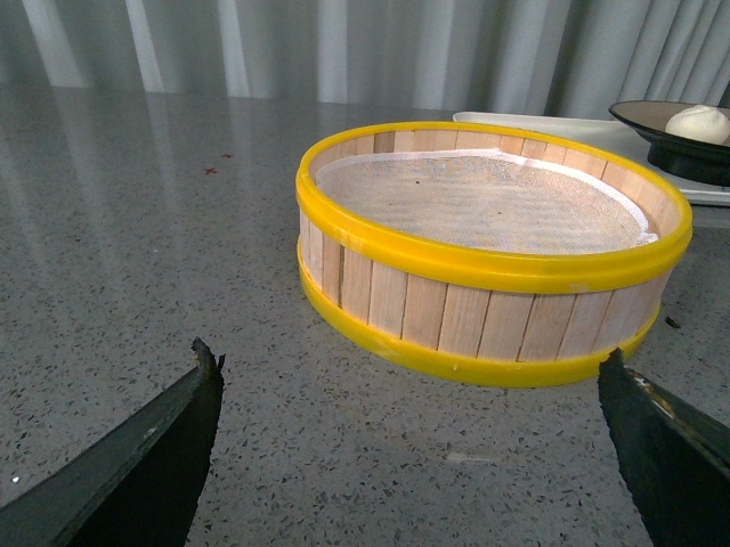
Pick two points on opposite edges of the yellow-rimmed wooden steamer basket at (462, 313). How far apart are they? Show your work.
Actual size ≈ 17.9 cm
Edges: (300, 231), (668, 277)
Size in the image = sqrt((668 - 300)^2 + (277 - 231)^2) = 371 px
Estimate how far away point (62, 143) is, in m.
0.485
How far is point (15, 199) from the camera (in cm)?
35.8
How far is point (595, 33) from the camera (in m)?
0.647
